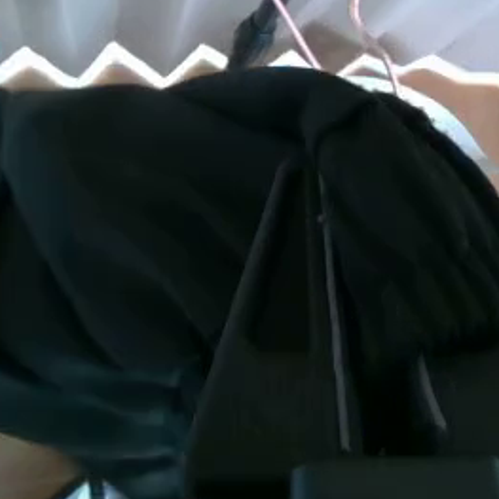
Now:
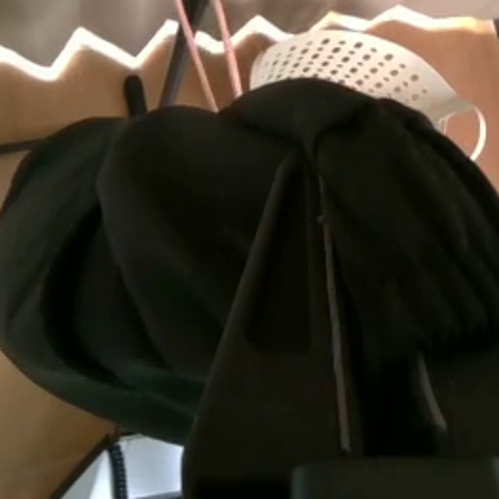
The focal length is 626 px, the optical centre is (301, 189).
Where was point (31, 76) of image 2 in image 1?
[58, 84]
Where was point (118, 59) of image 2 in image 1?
[147, 78]
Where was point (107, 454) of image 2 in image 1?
[88, 486]
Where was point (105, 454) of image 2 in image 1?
[86, 486]
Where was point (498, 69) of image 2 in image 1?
out of view
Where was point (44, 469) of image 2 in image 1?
[20, 488]
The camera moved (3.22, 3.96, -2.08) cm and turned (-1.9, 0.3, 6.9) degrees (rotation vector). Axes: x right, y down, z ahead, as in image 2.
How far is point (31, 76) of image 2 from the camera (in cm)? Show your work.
Match in image 1: (58, 84)
Lens distortion: small
Without the rotation = (58, 84) rotated by (1.9, -0.3, -6.9) degrees = (41, 93)
Parallax in y = 93 - 76 = 17 px
Pixels from centre = 93 - 189 = -96 px
Depth = (focal length * move down - pixels from centre * move ahead) / parallax = (626 * 3.96 - (-96) * (-2.08)) / 17 = (2478.96 - 199.68) / 17 = 2279.28 / 17 = 134.1 cm
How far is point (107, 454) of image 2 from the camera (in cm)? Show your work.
Match in image 1: (88, 486)
Lens distortion: small
Without the rotation = (88, 486) rotated by (1.9, -0.3, -6.9) degrees = (123, 485)
Parallax in y = 485 - 454 = 31 px
Pixels from centre = 485 - 189 = 296 px
Depth = (focal length * move down - pixels from centre * move ahead) / parallax = (626 * 3.96 - 296 * (-2.08)) / 31 = (2478.96 - (-615.68)) / 31 = 3094.64 / 31 = 99.8 cm
